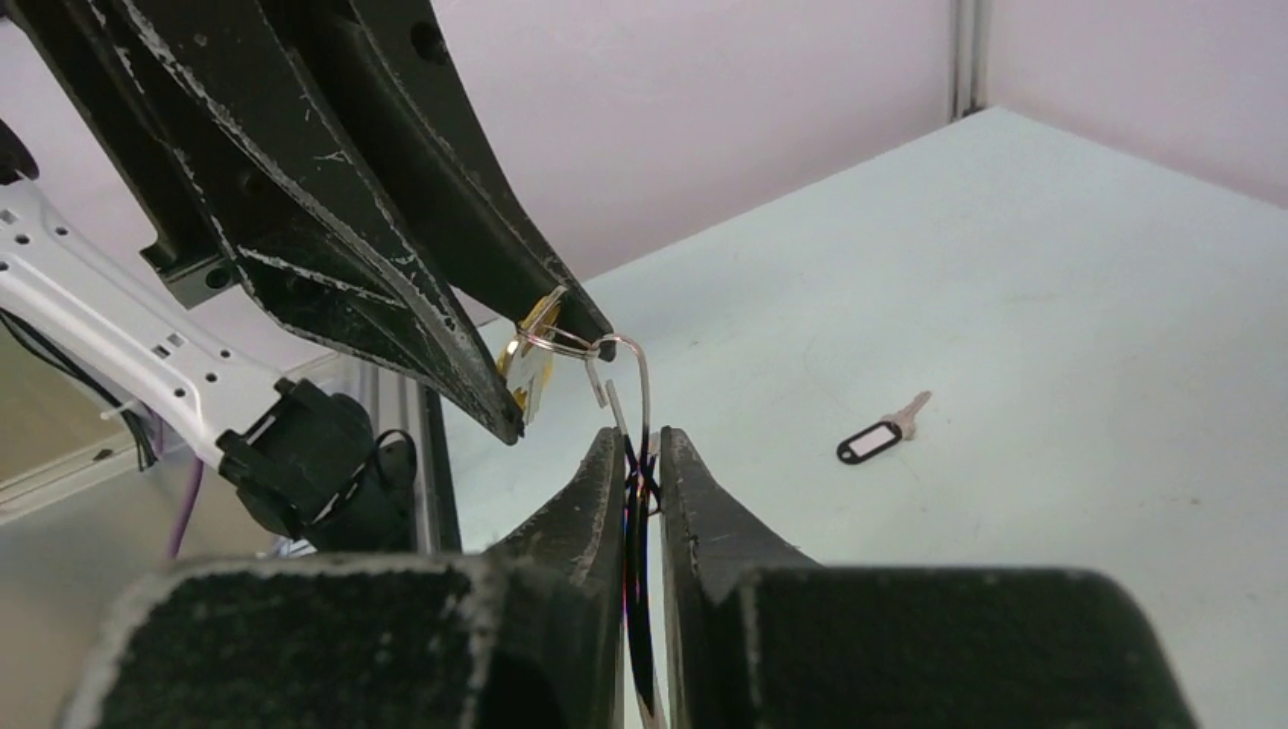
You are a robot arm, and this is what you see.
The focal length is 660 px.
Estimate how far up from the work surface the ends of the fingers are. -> roughly 27.0 cm
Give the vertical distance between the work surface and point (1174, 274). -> roughly 0.0 cm
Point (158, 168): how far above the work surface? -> roughly 34.6 cm
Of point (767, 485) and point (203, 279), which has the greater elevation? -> point (203, 279)
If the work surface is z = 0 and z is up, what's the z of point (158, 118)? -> roughly 35.8 cm
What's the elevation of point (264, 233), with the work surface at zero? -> roughly 32.7 cm
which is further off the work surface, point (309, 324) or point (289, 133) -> point (289, 133)
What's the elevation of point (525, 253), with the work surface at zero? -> roughly 31.0 cm
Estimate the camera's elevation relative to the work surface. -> roughly 37.9 cm
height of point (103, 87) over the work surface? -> roughly 36.4 cm
